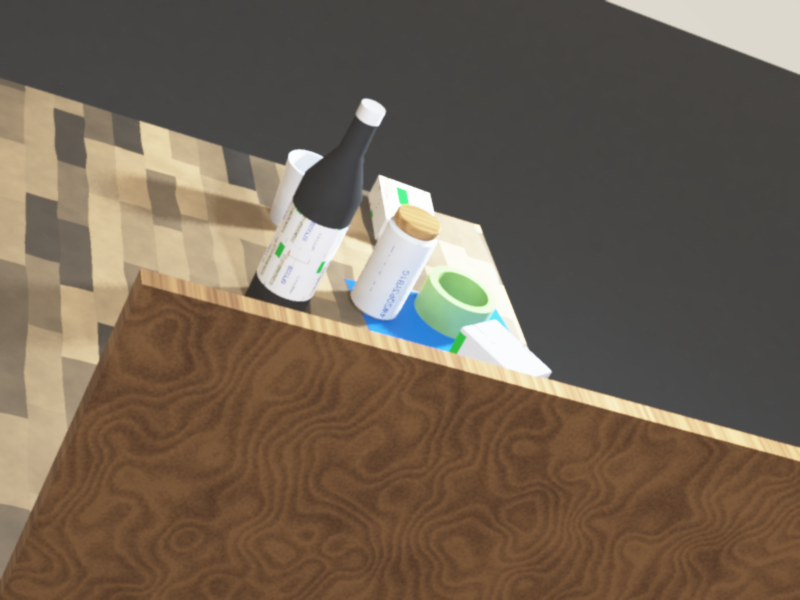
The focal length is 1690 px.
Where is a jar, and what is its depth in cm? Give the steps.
Pixel: (396, 262)
Edge pixels: (368, 315), (424, 209)
Apparent size = √((424 − 368)² + (315 − 209)²) = 120 px
Physical size ≈ 15.5 cm
Distance = focal length × physical size ÷ apparent size = 1690 × 15.5 ÷ 120 = 218.3 cm
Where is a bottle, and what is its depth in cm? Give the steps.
Pixel: (316, 218)
Edge pixels: (295, 191), (351, 219)
Apparent size = √((351 − 295)² + (219 − 191)²) = 63 px
Physical size ≈ 7.5 cm
Distance = focal length × physical size ÷ apparent size = 1690 × 7.5 ÷ 63 = 201.2 cm
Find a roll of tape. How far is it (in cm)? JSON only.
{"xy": [453, 300], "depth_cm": 221.7}
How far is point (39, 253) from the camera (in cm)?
197.0
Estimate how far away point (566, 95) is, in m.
5.939
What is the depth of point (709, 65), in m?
6.964
